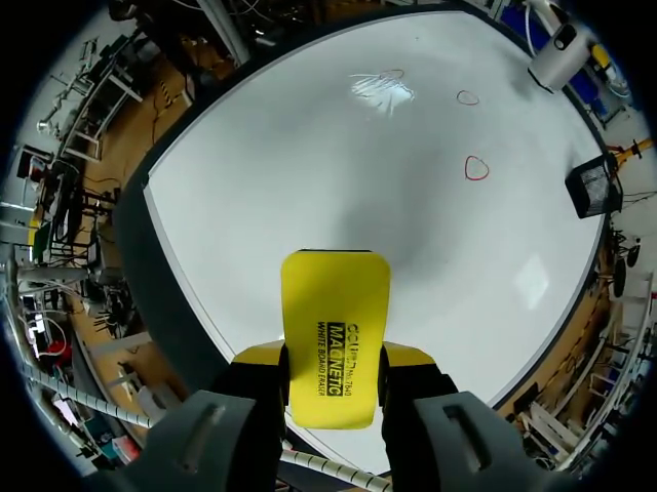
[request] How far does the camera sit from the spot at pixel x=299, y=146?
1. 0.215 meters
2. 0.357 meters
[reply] 1. 0.215 meters
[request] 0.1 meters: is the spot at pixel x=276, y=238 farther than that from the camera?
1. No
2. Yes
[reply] 2. Yes
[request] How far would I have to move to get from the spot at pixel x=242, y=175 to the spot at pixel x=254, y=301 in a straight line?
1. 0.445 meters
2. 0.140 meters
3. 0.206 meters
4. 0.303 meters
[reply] 2. 0.140 meters
